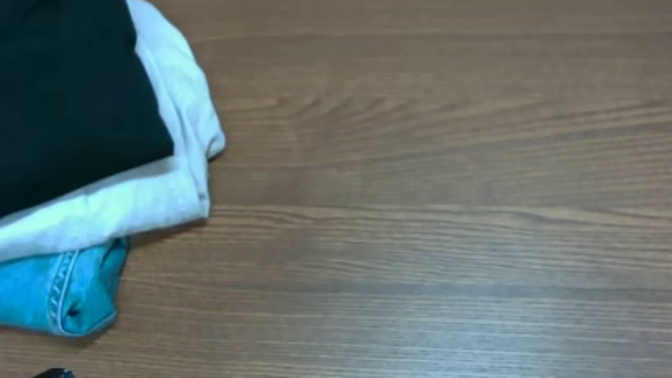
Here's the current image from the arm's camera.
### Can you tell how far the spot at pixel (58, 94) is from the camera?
~15.4 inches.

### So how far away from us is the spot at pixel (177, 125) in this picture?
~17.6 inches.

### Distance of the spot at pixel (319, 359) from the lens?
~15.3 inches.

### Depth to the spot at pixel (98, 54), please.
~16.2 inches.

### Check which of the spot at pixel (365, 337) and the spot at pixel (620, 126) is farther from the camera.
The spot at pixel (620, 126).

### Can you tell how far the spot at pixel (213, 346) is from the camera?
~15.6 inches.

